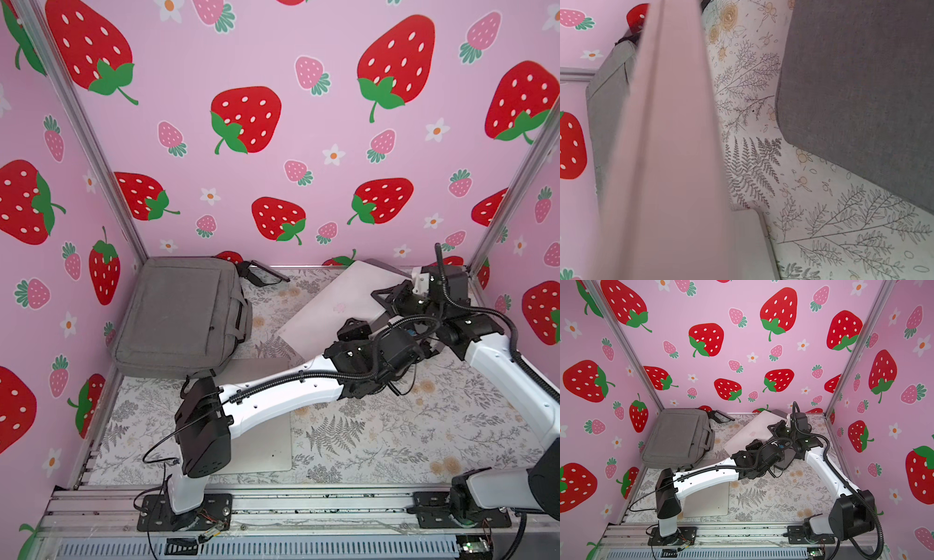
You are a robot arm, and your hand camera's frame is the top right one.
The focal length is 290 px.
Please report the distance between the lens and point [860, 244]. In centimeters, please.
About 34.6 centimeters.

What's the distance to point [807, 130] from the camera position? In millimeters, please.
Around 338 millimeters.

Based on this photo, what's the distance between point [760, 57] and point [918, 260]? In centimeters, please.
Just about 25.1 centimeters.

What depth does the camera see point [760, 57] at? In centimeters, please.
About 41.1 centimeters.

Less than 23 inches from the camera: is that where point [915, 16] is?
Yep.

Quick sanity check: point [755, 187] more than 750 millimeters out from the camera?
Nope.

